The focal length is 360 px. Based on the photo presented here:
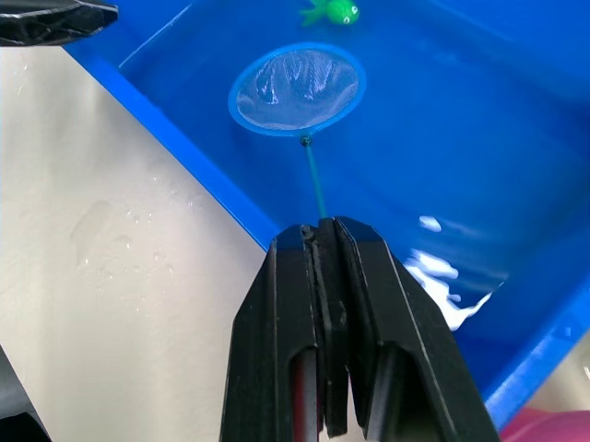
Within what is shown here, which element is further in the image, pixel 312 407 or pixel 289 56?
pixel 289 56

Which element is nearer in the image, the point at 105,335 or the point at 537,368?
the point at 537,368

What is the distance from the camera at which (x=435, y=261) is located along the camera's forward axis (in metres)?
0.19

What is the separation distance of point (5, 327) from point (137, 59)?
0.21 metres

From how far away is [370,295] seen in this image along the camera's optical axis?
62 millimetres

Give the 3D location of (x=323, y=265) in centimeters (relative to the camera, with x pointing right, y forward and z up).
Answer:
(0.5, 7.2, -1.0)

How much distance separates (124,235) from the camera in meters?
0.24

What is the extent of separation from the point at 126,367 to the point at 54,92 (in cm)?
22.7

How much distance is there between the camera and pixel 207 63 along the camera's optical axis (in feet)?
0.83

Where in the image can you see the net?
(295, 89)

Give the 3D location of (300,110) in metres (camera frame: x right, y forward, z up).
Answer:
(0.001, 0.191, 0.056)

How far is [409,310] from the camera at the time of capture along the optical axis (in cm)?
6.0

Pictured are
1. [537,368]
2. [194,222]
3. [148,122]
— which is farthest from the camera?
[194,222]

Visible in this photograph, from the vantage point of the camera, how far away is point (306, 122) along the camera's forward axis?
0.614ft

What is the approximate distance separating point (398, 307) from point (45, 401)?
0.25 metres

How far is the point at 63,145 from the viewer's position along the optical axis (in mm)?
276

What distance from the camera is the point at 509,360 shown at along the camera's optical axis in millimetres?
109
